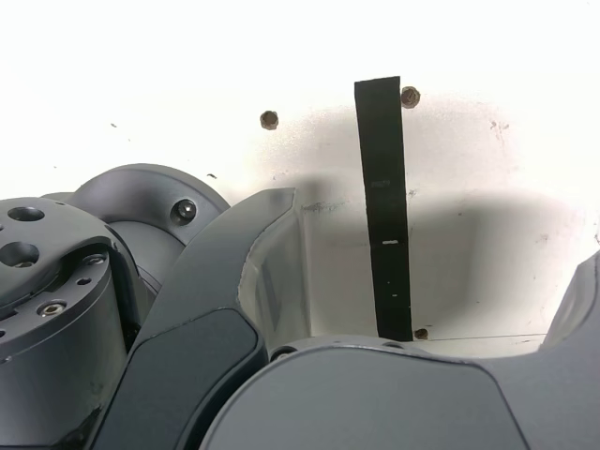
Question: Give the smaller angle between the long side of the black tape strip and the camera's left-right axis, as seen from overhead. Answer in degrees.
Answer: 81°

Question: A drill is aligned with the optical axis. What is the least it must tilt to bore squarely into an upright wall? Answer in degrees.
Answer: 65°

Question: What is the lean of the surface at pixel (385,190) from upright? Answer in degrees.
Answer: 90°

